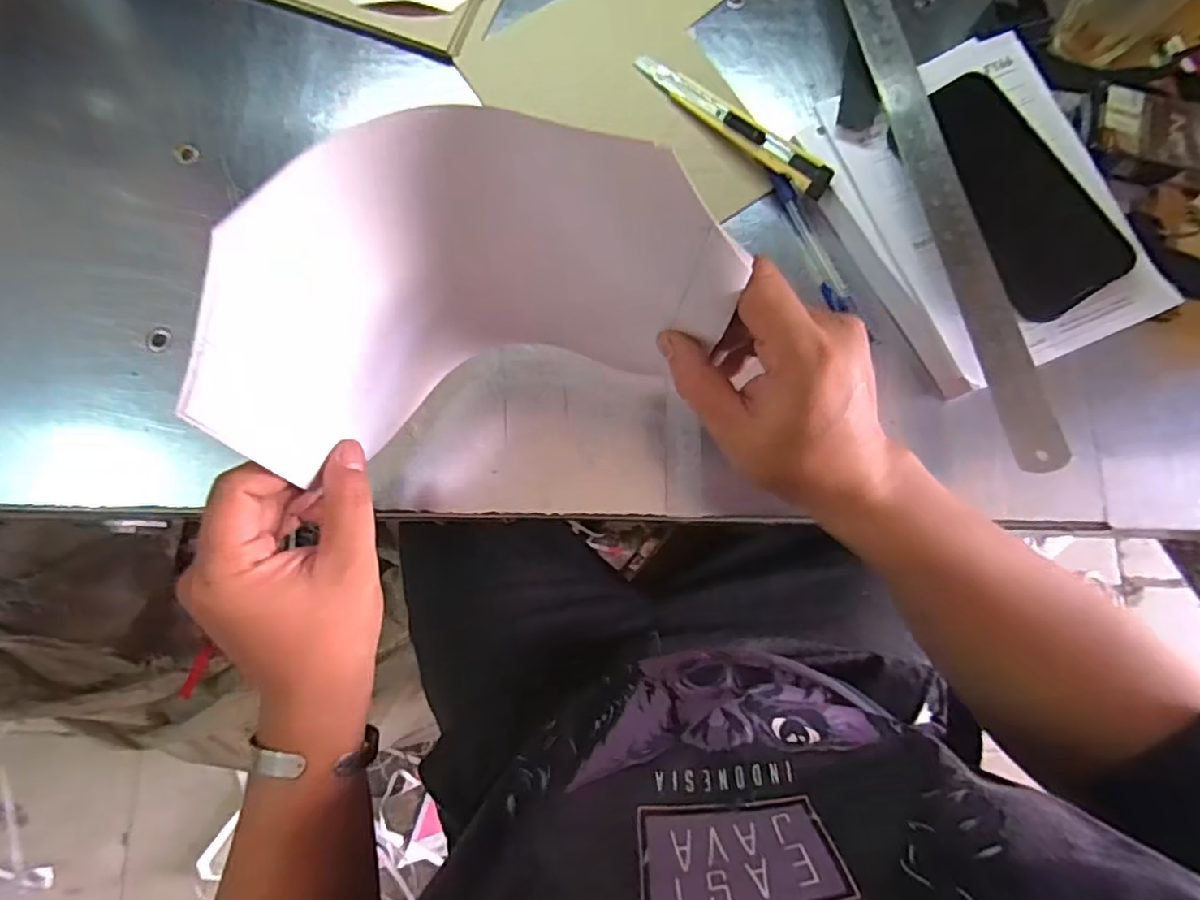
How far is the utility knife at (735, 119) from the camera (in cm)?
43.8
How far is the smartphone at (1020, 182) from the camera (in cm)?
41.3
